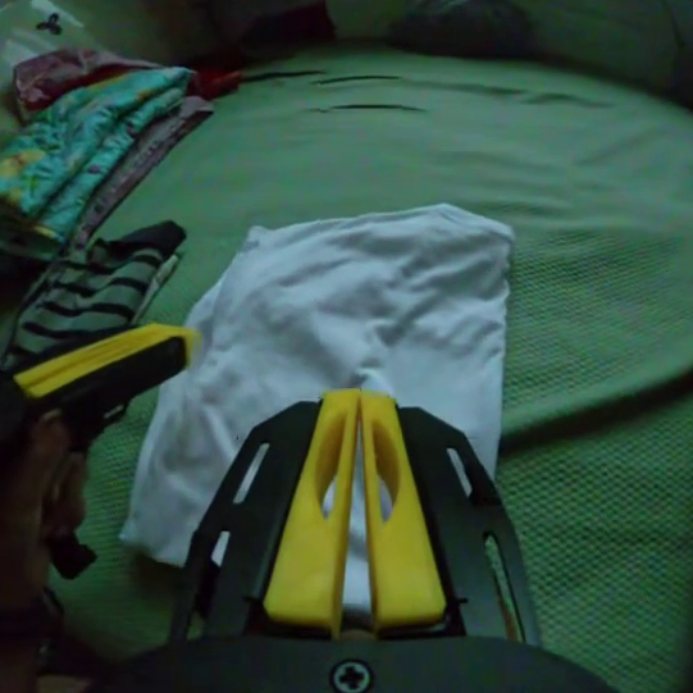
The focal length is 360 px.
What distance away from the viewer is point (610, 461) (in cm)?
21.4

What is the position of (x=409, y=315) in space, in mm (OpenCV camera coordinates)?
(51, -26, 292)

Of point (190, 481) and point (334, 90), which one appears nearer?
point (190, 481)

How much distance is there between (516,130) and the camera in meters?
0.50

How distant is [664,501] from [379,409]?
0.850ft

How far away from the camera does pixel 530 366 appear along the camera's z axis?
26.7 centimetres

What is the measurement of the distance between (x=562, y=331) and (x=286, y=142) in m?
0.50

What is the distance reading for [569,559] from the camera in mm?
188

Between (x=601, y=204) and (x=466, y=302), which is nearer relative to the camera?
(x=466, y=302)

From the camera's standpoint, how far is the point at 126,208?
550 millimetres

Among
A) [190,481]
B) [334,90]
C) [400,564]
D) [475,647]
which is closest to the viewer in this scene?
[475,647]

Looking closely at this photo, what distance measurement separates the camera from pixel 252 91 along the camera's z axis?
30.63 inches

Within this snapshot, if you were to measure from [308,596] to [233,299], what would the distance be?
11.18 inches

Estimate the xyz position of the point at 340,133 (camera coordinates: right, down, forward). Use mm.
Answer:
(-13, -341, 533)

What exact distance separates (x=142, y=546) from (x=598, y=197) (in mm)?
605

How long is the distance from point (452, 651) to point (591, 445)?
25.0 centimetres

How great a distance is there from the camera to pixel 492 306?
29.2 cm

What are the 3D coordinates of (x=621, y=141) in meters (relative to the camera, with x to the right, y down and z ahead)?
(0.475, -0.390, 0.480)

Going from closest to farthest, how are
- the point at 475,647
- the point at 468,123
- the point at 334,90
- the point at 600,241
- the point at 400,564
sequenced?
the point at 475,647, the point at 400,564, the point at 600,241, the point at 468,123, the point at 334,90

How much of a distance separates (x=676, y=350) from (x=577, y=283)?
11.6 centimetres

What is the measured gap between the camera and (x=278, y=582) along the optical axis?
0.06 metres

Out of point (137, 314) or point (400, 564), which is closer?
point (400, 564)

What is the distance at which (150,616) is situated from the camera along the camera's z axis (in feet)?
0.68
